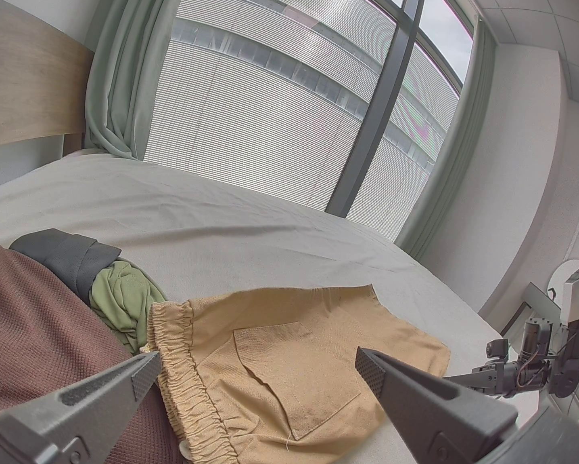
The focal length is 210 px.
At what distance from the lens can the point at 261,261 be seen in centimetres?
43.9

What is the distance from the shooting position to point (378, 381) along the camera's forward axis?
0.071 meters

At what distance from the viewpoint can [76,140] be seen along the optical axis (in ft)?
1.966

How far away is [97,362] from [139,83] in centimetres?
108.2

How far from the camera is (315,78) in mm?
1131

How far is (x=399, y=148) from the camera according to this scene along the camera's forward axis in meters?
1.478

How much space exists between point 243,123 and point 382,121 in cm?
92.5

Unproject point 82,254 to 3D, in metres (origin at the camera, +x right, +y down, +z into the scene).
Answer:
(-0.236, 0.021, 0.167)

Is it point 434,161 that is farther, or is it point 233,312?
point 434,161

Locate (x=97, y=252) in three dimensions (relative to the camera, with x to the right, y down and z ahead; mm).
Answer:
(-232, 21, 189)

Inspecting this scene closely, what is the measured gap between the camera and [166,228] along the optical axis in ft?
1.265

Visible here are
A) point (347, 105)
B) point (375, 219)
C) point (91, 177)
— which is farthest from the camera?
point (375, 219)

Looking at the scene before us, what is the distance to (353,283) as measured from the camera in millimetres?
529

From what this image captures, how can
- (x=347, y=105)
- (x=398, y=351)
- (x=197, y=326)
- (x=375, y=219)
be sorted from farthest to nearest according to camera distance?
1. (x=375, y=219)
2. (x=347, y=105)
3. (x=398, y=351)
4. (x=197, y=326)

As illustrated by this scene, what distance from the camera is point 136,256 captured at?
27.4cm

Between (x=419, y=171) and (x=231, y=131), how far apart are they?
60.46 inches

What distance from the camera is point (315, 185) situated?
146.4cm

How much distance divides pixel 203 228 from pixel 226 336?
0.317 meters

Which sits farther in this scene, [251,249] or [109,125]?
[109,125]

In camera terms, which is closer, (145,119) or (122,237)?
(122,237)

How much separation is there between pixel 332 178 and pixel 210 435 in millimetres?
1544

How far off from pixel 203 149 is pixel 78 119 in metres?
0.644

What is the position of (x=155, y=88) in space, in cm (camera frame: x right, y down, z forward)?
(-60.2, -70.5, 76.2)
